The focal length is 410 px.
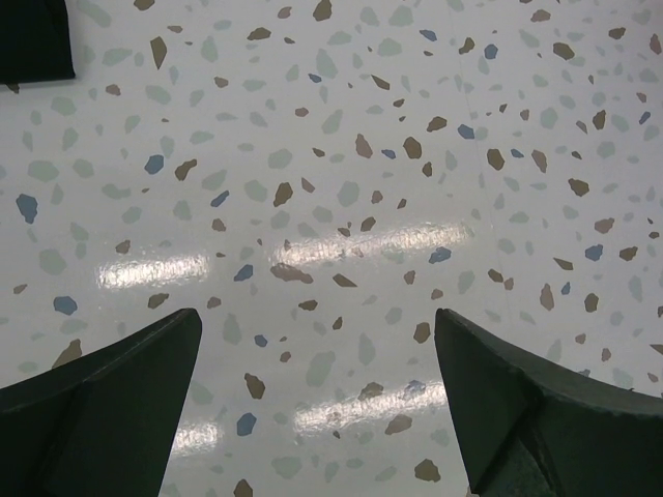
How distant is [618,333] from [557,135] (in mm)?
173

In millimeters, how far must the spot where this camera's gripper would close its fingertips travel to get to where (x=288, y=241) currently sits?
156

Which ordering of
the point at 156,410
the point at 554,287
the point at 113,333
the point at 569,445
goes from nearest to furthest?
the point at 569,445 < the point at 156,410 < the point at 113,333 < the point at 554,287

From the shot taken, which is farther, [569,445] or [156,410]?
[156,410]

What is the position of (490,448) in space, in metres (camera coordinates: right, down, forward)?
(0.037, 0.048, 0.097)

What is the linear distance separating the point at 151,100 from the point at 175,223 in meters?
0.096

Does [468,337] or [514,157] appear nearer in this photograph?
[468,337]

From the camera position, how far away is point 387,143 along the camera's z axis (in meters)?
0.321

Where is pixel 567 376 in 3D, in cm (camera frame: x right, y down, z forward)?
(4.8, 2.6, 8.4)

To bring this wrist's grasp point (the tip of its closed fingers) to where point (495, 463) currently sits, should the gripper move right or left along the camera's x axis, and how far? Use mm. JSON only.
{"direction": "right", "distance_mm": 45}

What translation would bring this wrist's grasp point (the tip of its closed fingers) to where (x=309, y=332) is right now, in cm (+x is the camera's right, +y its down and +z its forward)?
(-1.3, 3.4, 14.1)

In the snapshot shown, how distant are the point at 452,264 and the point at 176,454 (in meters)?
0.236

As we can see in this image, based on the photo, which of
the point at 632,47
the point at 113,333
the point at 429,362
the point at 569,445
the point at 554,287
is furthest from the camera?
the point at 632,47

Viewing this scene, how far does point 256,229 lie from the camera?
0.971 ft

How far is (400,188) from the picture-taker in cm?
31.7

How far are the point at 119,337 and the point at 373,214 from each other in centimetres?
19.9

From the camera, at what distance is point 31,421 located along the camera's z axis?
2.57 inches

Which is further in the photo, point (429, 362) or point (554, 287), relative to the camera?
point (554, 287)

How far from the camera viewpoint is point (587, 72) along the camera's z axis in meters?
0.359

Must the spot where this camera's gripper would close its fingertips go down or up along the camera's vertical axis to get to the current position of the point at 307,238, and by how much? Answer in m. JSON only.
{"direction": "up", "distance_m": 0.034}

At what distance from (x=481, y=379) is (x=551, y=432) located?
3.3 centimetres

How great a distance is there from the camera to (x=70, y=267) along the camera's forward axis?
27.4 cm

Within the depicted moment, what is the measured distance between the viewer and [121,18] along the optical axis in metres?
0.307

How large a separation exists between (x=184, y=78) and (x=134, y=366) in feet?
0.891

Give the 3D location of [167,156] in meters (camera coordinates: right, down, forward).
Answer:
(-0.126, -0.070, 0.295)

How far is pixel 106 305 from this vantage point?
0.897 feet

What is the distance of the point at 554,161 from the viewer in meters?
0.340
